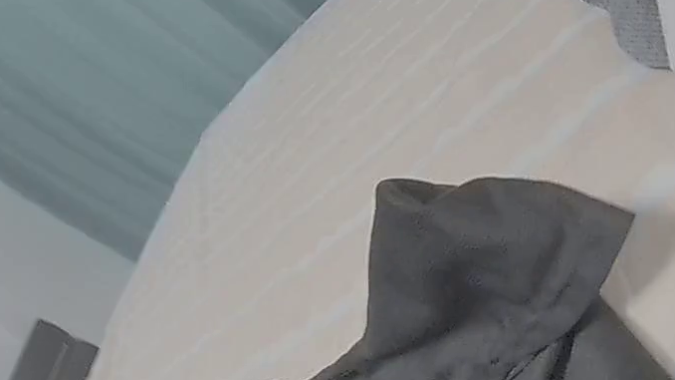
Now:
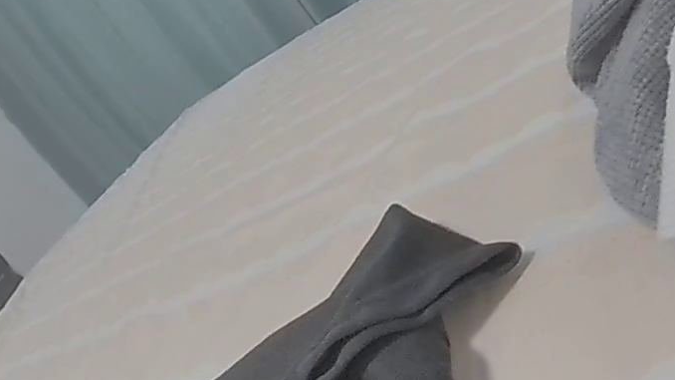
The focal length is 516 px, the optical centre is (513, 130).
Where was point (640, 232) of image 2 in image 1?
[658, 75]
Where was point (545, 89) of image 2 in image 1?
[559, 9]
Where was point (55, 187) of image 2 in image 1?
[90, 248]
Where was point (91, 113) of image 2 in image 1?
[105, 168]
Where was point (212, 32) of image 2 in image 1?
[203, 56]
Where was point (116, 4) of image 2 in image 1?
[103, 57]
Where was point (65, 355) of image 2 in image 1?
[207, 350]
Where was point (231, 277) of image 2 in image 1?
[353, 220]
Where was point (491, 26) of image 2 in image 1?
out of view
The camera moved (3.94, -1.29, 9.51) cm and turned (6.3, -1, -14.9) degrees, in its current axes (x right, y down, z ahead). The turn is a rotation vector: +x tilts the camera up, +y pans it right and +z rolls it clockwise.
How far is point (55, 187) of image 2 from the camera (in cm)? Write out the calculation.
Match in image 1: (90, 248)
Lens distortion: too large to triangulate
Estimated depth ≈ 186.2 cm
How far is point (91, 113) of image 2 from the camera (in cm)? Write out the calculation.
Match in image 1: (105, 168)
Lens distortion: too large to triangulate
Estimated depth ≈ 172.0 cm
